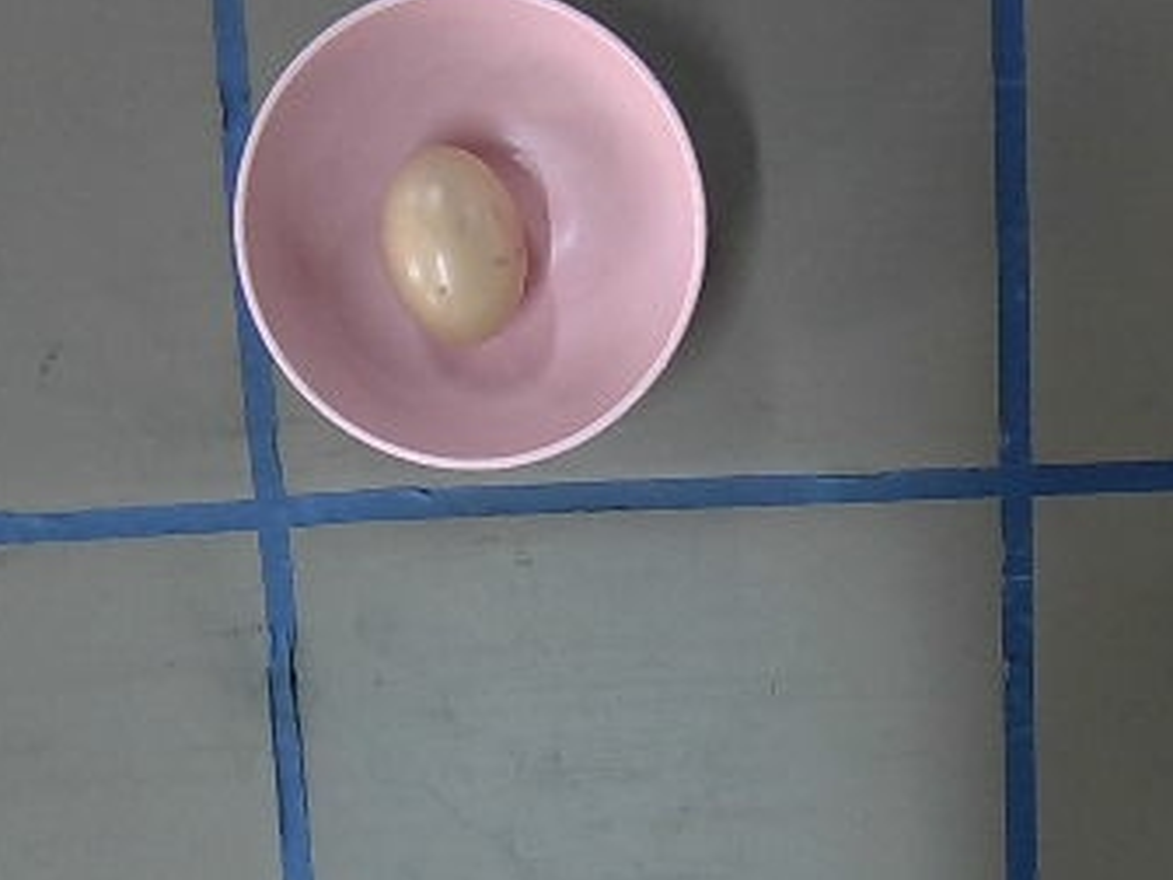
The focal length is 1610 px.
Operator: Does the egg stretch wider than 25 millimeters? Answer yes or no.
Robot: yes
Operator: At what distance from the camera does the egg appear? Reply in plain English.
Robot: In this image, the depth of the egg is roughly 473 millimeters.
